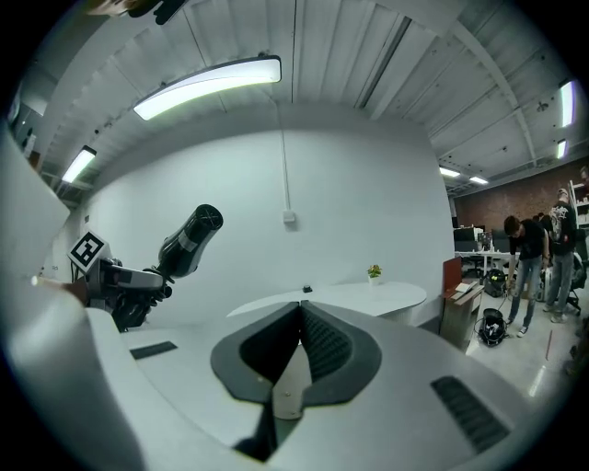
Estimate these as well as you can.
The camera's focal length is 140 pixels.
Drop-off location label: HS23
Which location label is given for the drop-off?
HS23
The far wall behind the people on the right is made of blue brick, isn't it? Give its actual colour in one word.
Brown
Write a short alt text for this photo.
A fisheye view from a gripper shows a hair dryer held up by a robot arm in a white-walled workspace, with people standing off to the right.
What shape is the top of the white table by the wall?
Rounded, like an oval
How far into the scene is pixel (193,187), counting from the camera in cm?
approx. 105.8 cm
Do you think the dryer at (189,241) or pixel (304,187) is closer to the camera?
the dryer at (189,241)
